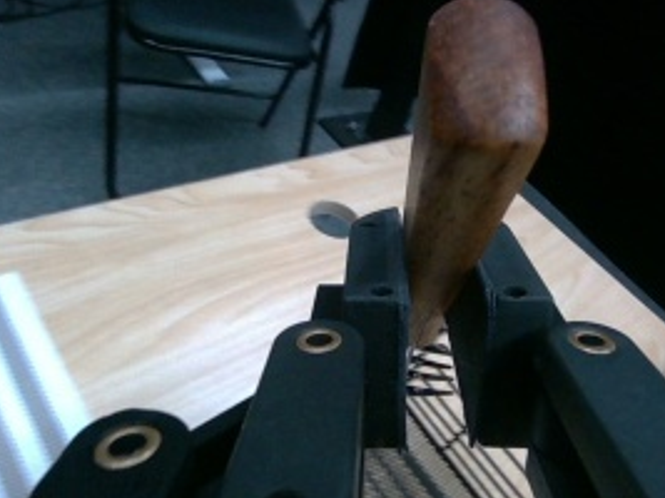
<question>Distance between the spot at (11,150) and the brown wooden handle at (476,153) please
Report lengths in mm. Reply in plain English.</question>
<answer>Measured point to point, the spot at (11,150) and the brown wooden handle at (476,153) are 1454 mm apart.</answer>
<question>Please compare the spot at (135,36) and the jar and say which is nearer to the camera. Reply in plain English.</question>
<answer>This image doesn't seem to have a jar in it.</answer>
